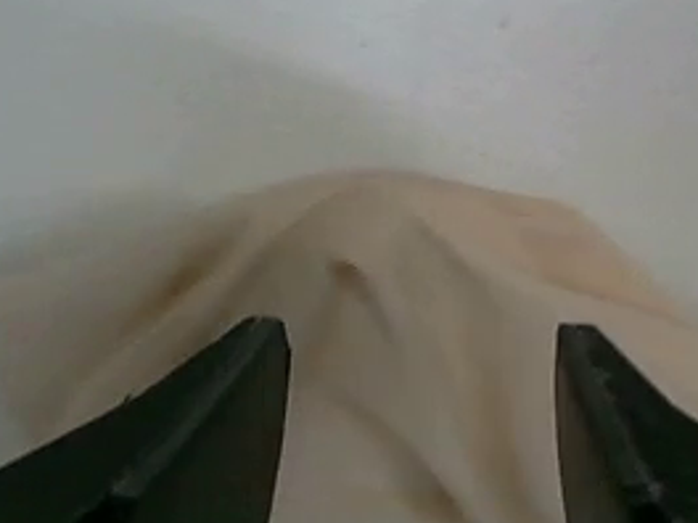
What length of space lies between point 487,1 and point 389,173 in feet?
0.272

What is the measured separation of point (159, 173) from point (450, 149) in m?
0.120

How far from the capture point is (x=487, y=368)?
44.6 cm

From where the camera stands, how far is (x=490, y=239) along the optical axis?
43.7 centimetres

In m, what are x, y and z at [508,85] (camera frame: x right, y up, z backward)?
(0.069, 0.075, -0.436)

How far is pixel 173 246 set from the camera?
431mm

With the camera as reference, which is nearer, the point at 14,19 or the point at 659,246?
the point at 14,19

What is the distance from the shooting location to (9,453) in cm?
44.0

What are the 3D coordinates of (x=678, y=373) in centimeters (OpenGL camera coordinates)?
(14.9, -5.1, -45.9)

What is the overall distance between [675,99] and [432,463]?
19.3 centimetres

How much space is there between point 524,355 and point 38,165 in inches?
8.39

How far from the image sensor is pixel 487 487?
458mm

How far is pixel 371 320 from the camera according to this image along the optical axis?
0.437 m

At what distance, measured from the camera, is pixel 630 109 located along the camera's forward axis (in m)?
0.446

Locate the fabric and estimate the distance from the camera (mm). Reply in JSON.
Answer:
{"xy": [395, 270], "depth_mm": 432}

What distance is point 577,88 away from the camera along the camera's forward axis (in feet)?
1.446
